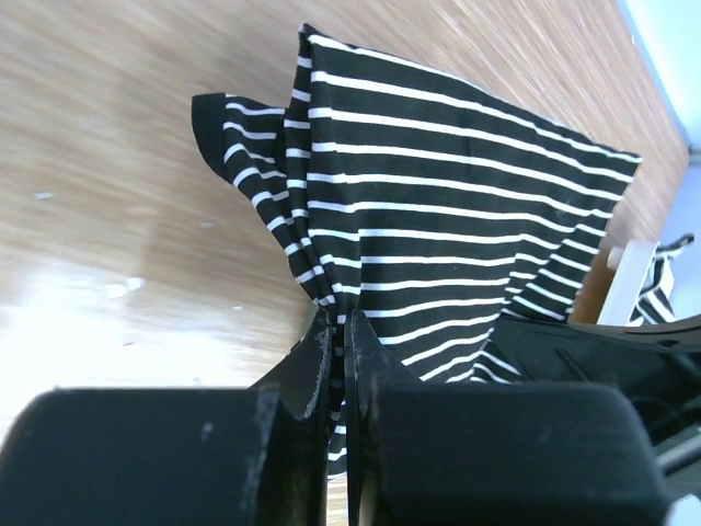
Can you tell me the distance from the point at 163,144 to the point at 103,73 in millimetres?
42

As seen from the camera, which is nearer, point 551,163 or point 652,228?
point 551,163

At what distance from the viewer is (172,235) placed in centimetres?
24.8

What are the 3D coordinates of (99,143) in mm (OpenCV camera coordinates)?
(-128, -62, 216)

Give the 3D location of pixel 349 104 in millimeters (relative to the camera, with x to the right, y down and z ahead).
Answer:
(-1, -58, 156)

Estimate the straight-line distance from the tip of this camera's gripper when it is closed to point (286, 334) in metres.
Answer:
0.171

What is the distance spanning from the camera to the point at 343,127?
0.510 feet

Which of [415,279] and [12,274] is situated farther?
[12,274]

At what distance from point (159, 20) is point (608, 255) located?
2.060ft

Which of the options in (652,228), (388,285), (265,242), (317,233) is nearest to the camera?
(317,233)

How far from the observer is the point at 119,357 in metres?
0.246

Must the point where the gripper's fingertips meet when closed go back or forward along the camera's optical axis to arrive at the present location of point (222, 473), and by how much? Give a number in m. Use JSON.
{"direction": "back", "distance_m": 0.120}

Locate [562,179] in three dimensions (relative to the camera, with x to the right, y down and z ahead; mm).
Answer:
(104, -42, 210)

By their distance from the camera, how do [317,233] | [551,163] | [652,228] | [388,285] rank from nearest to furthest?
1. [317,233]
2. [388,285]
3. [551,163]
4. [652,228]

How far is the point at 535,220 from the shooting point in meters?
0.215

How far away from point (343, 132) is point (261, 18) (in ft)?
0.470

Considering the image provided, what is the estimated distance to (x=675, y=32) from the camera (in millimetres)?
518

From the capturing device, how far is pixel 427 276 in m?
0.190

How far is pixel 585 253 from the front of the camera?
0.730 feet

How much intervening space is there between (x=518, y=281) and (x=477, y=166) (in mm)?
71

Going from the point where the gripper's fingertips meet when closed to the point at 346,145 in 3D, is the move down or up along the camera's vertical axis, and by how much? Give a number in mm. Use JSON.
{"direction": "up", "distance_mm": 62}

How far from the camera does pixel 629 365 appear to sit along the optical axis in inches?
7.97

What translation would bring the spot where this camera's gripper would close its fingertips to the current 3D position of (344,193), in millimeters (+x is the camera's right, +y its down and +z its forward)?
(1, -45, 8)

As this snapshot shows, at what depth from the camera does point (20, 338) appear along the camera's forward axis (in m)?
0.214

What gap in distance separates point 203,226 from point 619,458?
254mm

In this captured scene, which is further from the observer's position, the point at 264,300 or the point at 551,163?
the point at 264,300

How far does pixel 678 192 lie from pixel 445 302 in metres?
0.758
